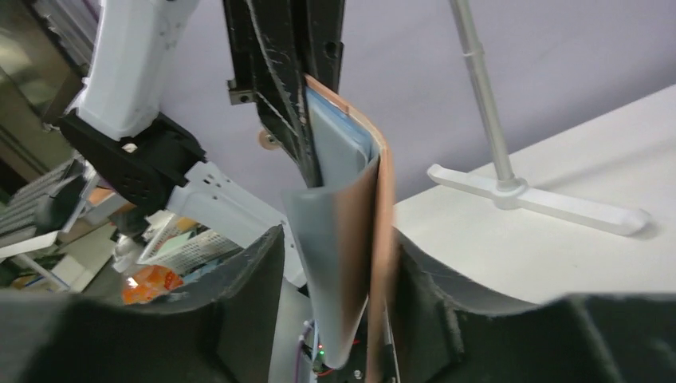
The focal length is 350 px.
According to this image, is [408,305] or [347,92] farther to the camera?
[347,92]

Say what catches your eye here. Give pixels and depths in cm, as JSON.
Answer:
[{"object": "grey card", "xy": [327, 263], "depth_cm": 12.5}]

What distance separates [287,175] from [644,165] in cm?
60.8

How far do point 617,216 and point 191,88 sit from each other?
706mm

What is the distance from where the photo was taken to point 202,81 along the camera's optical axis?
25.45 inches

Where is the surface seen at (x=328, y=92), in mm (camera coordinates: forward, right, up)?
(176, -4, 51)

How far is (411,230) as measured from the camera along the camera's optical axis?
63.2cm

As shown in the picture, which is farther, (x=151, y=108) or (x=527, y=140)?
(x=527, y=140)

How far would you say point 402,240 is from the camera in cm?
12.2

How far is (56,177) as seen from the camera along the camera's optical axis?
57.8cm

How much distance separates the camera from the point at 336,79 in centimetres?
20.2

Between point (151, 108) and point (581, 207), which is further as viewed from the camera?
point (581, 207)

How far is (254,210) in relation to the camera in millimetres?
426

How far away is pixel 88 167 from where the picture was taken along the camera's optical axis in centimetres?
56.3

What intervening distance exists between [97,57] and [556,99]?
0.722m

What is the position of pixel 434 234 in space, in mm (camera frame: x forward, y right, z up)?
(599, 170, -73)

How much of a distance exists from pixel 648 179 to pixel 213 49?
71.1 centimetres

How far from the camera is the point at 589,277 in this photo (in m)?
0.410
